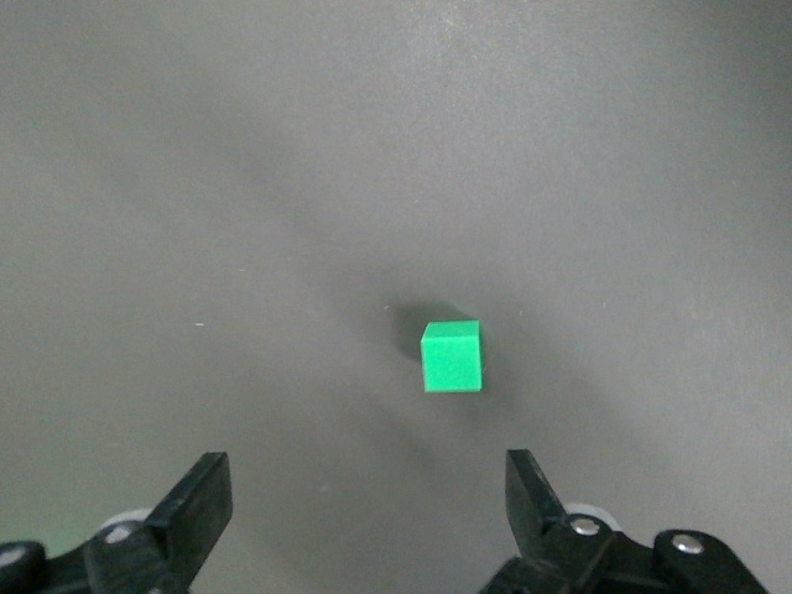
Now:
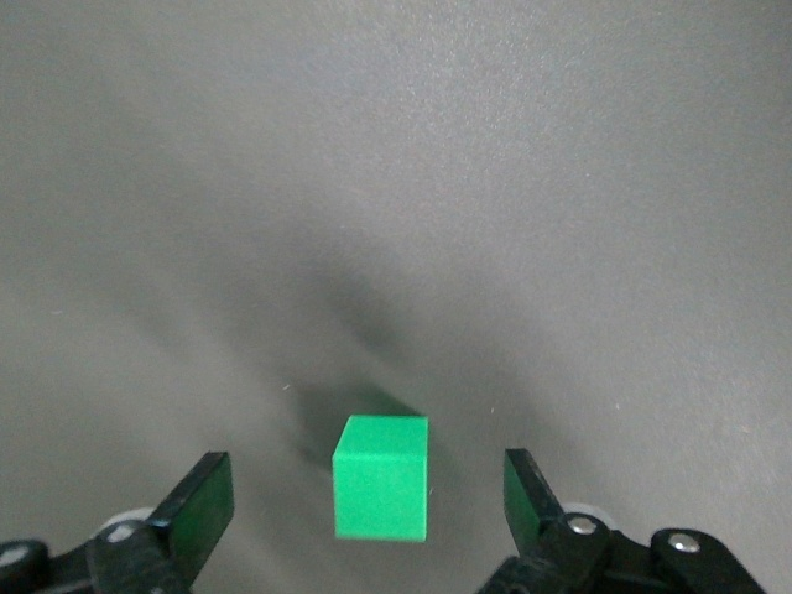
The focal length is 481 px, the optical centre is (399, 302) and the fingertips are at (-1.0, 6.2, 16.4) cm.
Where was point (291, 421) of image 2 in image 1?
[389, 328]
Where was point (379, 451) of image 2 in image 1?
[448, 336]
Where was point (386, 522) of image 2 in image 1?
[455, 379]
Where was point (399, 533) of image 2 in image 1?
[463, 386]
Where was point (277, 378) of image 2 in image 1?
[380, 302]
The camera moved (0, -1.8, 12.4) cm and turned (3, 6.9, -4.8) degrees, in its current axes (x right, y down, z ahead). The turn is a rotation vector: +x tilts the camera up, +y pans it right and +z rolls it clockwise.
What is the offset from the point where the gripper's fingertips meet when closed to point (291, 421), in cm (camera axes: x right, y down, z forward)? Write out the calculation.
Same point in image 1: (389, 328)
Lens distortion: small
Corrected for the turn = (389, 328) rotated by (-3, -6.9, 4.8) degrees = (327, 350)
Parallax in y = 350 - 421 = -71 px
Pixels from centre = 350 - 302 = 48 px
Depth = (focal length · move down - pixels from centre · move ahead) / parallax = (481 · (-1.8) - 48 · 12.4) / (-71) = (-865.8 - 595.2) / (-71) = -1461 / (-71) = 20.6 cm
Right of the camera = (x - centre x) · depth / focal length = (291 - 399) · 20.6 / 481 = -4.6 cm
Down from the camera = (y - centre y) · depth / focal length = (421 - 302) · 20.6 / 481 = 5.1 cm
Offset = (right, down, depth) - fingertips = (-4.6, 5.1, 20.6) - (-1.0, 6.2, 16.4) = (-3.6, -1.1, 4.2) cm
If I closed now, would that point be between the fingertips? no
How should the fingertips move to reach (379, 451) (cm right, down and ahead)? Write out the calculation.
Same point in image 1: (448, 336)
Lens distortion: small
Corrected for the turn = (448, 336) rotated by (-3, -6.9, 4.8) degrees = (386, 363)
Parallax in y = 363 - 451 = -88 px
Pixels from centre = 363 - 302 = 61 px
Depth = (focal length · move down - pixels from centre · move ahead) / parallax = (481 · (-1.8) - 61 · 12.4) / (-88) = (-865.8 - 756.4) / (-88) = -1622.2 / (-88) = 18.4 cm
Right of the camera = (x - centre x) · depth / focal length = (379 - 399) · 18.4 / 481 = -0.8 cm
Down from the camera = (y - centre y) · depth / focal length = (451 - 302) · 18.4 / 481 = 5.7 cm
Offset = (right, down, depth) - fingertips = (-0.8, 5.7, 18.4) - (-1.0, 6.2, 16.4) = (0.2, -0.5, 2.0) cm
If I closed now, would that point be between the fingertips? no
